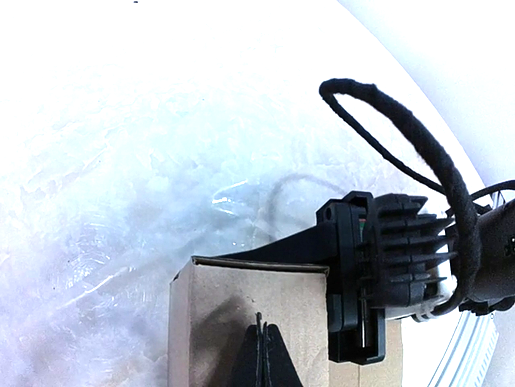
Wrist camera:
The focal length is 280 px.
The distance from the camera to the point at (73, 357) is 14 cm.
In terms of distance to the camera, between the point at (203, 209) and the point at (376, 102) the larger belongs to the point at (203, 209).
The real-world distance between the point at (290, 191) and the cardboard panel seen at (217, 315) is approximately 17 cm.
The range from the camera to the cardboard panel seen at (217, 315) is 10 cm.
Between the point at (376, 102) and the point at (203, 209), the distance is 16 cm.
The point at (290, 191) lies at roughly 26 cm from the camera.
